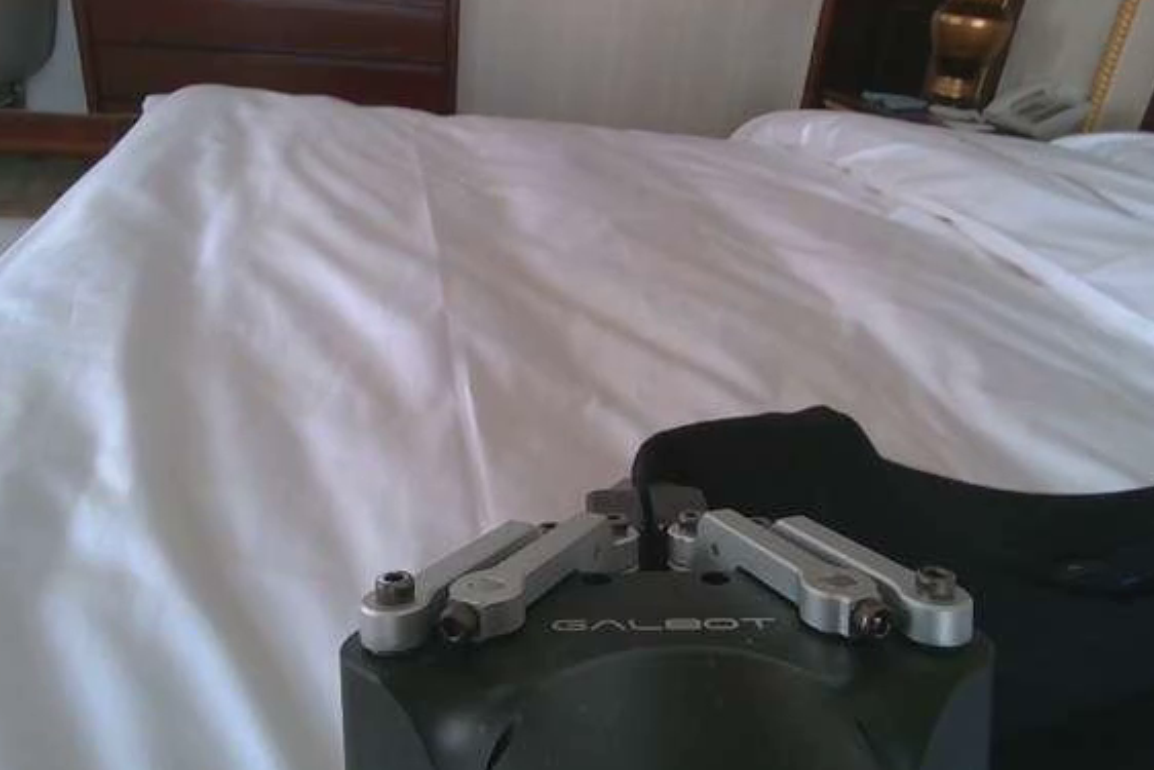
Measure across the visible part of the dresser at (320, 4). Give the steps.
True size ≈ 115.6 cm
Endpoints: (72, 4), (458, 4)
Apparent size = 458 - 72 = 386 px
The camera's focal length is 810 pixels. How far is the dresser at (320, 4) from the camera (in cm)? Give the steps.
Depth = focal length × true size / apparent size = 810 × 115.6 / 386 = 242.6 cm
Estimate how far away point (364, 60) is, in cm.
266.9
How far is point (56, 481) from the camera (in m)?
0.418
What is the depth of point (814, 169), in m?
1.320
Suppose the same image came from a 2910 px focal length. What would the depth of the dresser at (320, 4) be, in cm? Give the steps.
Depth = focal length × true size / apparent size = 2910 × 115.6 / 386 = 871.5 cm
